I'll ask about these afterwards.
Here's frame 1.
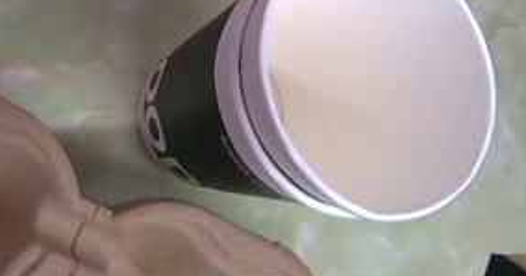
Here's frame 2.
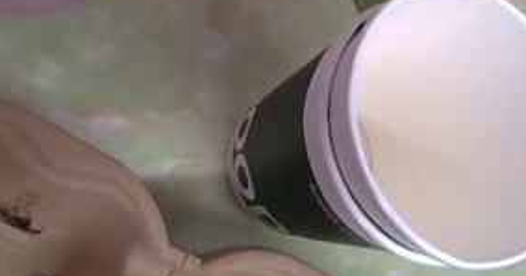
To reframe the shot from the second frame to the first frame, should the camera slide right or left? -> right
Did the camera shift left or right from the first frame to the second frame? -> left
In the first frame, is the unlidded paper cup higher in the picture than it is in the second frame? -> yes
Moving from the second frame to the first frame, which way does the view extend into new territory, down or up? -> down
